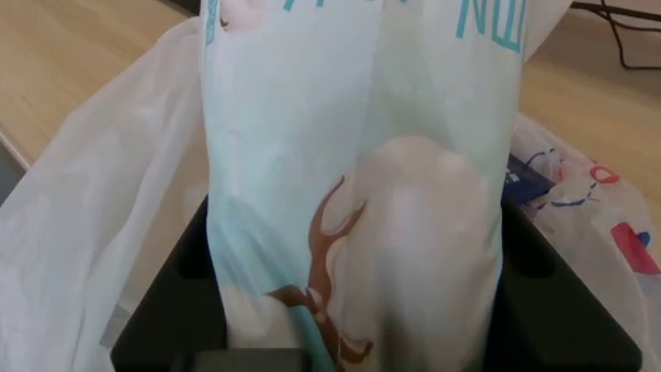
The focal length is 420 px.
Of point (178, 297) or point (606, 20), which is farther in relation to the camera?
point (606, 20)

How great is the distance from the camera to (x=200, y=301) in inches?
3.02

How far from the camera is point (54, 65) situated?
1.121 ft

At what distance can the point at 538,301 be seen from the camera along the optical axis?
0.075 metres

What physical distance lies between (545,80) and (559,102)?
3.2cm

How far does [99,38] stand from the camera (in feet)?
1.256

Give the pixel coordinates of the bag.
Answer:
[107, 234]

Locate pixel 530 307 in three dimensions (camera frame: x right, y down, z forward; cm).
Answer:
(3.5, 2.1, 7.4)

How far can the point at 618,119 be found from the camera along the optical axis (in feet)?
1.028

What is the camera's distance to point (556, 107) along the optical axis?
0.321m

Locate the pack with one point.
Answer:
(360,132)

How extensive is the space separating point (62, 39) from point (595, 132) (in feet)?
1.493

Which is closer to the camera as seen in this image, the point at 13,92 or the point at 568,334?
the point at 568,334

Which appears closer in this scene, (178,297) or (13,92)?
(178,297)

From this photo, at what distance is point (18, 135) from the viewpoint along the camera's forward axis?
0.272 meters

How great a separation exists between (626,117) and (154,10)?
0.449 m

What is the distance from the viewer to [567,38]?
0.406 m

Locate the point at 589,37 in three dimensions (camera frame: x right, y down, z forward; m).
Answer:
(0.253, -0.145, 0.407)

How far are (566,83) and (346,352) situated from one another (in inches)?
13.90
